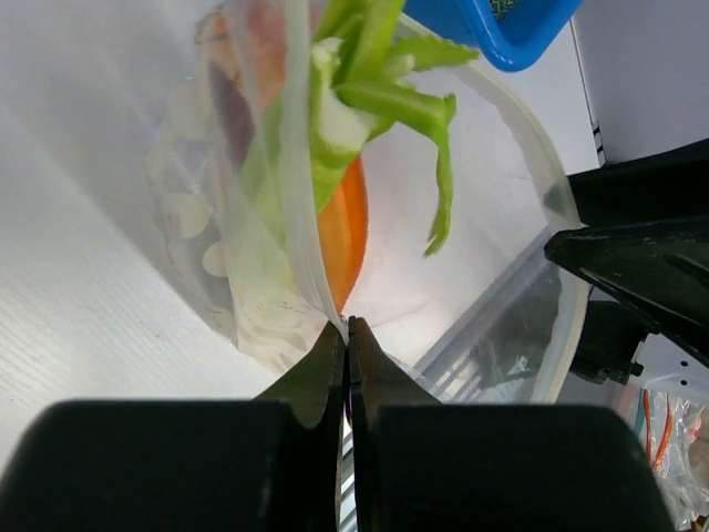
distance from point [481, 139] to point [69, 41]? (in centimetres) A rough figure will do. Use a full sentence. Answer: A straight line from point [481, 139] to point [69, 41] would be 37 cm long.
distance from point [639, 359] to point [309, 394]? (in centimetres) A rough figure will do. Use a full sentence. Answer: A straight line from point [639, 359] to point [309, 394] would be 46 cm long.
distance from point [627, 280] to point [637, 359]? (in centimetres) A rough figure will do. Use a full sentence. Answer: A straight line from point [627, 280] to point [637, 359] would be 36 cm long.
